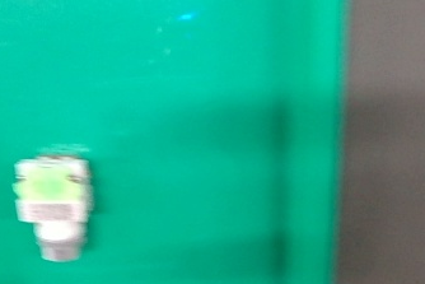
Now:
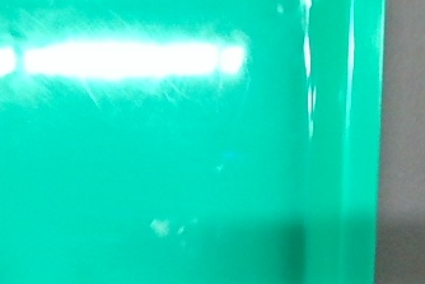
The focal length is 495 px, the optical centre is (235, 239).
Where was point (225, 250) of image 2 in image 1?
[230, 84]
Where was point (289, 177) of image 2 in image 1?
[277, 24]
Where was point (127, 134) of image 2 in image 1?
out of view
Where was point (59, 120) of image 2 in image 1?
out of view
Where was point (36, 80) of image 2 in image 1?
out of view
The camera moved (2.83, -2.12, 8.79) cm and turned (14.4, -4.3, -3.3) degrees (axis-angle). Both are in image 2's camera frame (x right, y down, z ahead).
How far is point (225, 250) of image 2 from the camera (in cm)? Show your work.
In image 1: (230, 84)
Lens distortion: small
Corrected for the turn = (230, 84) rotated by (-14.4, 4.3, 3.3) degrees = (272, 214)
Disparity in x = 272 - 225 = 47 px
Pixels from centre = 272 - 235 = 37 px
Depth = (focal length * move right - pixels from centre * move ahead) / disparity = (495 * 2.83 - 37 * 8.79) / 47 = (1400.85 - 325.23) / 47 = 1075.62 / 47 = 22.9 cm
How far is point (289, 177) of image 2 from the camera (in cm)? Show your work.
In image 1: (277, 24)
Lens distortion: small
Corrected for the turn = (277, 24) rotated by (-14.4, 4.3, 3.3) degrees = (319, 162)
Disparity in x = 319 - 289 = 30 px
Pixels from centre = 319 - 235 = 84 px
Depth = (focal length * move right - pixels from centre * move ahead) / disparity = (495 * 2.83 - 84 * 8.79) / 30 = (1400.85 - 738.36) / 30 = 662.49 / 30 = 22.1 cm
